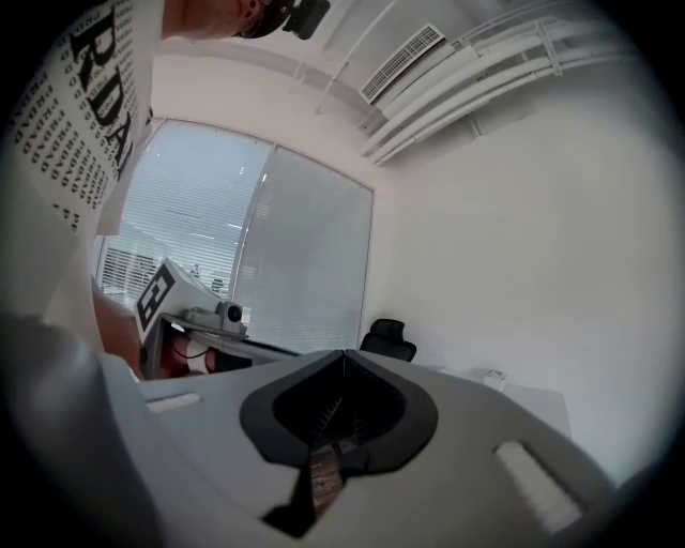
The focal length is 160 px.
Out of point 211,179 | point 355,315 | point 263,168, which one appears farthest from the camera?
point 355,315

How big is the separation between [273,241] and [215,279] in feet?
1.74

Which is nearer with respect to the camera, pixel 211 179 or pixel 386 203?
pixel 211 179

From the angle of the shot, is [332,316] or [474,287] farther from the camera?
[332,316]

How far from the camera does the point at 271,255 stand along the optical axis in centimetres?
121.6

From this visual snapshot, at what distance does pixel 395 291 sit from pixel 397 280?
0.395 ft

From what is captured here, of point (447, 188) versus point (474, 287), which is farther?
point (447, 188)

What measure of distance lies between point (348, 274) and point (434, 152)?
1755 mm

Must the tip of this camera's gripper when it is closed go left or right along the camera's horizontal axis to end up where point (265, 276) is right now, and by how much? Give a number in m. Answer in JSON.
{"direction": "left", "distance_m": 0.600}

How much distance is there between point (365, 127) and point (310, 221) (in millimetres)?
1698

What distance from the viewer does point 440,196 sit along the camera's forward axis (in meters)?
1.41

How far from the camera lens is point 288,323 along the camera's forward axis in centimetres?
125.7

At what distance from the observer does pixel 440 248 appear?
1.35 m

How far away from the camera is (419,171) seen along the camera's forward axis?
1.68m

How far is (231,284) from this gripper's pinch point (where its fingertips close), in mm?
1263

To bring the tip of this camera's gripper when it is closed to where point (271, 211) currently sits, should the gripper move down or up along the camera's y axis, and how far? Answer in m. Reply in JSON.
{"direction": "up", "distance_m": 0.552}

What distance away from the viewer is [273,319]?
1.20 m

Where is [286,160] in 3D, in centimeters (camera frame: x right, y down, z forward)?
(-53.7, -104.6, 129.1)

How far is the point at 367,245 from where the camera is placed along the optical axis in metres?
1.71

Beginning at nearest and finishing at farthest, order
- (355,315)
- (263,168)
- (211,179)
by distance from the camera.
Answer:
(211,179), (263,168), (355,315)

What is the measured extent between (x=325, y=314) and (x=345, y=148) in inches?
73.18

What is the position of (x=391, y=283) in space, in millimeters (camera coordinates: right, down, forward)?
(541, 129, 1801)

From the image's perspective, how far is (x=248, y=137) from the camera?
1110 millimetres

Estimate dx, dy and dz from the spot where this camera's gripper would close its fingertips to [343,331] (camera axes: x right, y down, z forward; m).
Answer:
(-0.001, 0.524, 1.406)

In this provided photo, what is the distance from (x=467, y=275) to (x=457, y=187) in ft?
2.78

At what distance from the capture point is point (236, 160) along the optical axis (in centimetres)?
107.0

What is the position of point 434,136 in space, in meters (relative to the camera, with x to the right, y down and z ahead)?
(1.114, -1.674, 1.496)
